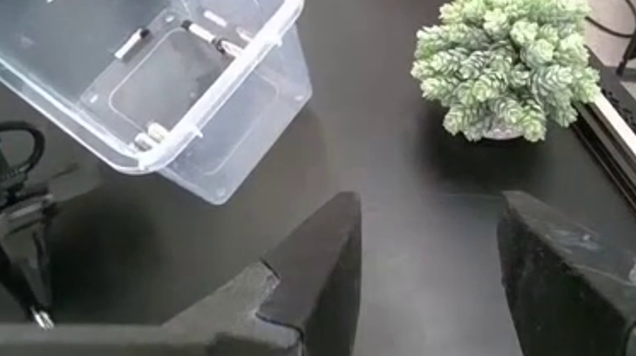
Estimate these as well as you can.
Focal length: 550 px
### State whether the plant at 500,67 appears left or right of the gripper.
right

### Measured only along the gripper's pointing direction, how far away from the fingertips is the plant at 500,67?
31.2 cm

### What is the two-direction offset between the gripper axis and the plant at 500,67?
8.7 cm to the right; 5.2 cm down

